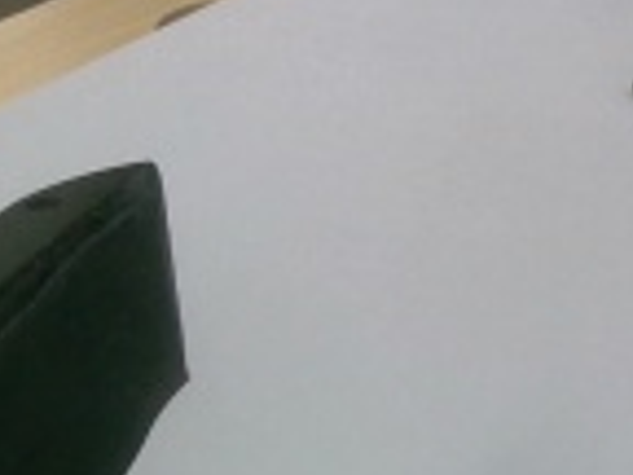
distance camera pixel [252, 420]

Measured from the camera, pixel [252, 420] is 24.8 centimetres away.

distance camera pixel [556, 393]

Measured from the camera, pixel [556, 393] is 24.1 centimetres away.

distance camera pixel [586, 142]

Measured from the camera, pixel [586, 142] is 32.6 centimetres away.

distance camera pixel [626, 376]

Measured from the camera, pixel [626, 376] is 24.2 centimetres away.

